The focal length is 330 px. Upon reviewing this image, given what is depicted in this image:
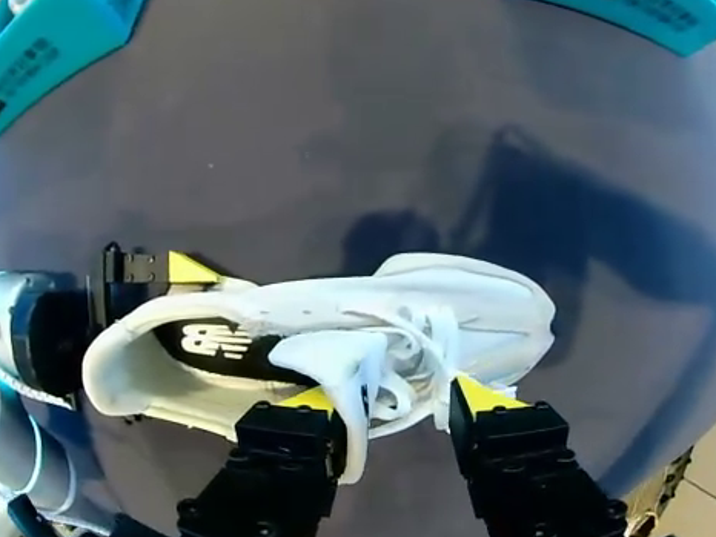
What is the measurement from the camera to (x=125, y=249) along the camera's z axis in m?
0.231

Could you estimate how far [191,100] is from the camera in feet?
0.742

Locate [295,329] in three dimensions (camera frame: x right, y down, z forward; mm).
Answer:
(-28, 26, 139)

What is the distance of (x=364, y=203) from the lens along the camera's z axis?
23.0 centimetres

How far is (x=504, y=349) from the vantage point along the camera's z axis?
167 millimetres

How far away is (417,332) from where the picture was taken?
0.136 m

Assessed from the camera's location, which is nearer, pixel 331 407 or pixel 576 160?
pixel 331 407

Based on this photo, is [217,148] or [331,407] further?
[217,148]

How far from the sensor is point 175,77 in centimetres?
22.5

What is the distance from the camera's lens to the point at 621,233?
0.231 m

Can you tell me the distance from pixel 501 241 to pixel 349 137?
141 mm

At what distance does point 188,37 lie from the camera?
223mm

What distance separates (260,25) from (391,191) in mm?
201

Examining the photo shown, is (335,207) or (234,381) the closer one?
(234,381)

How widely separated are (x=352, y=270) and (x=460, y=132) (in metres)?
0.135

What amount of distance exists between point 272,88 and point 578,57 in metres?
0.302

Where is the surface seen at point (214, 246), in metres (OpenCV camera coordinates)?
(-0.111, -0.016, 0.231)

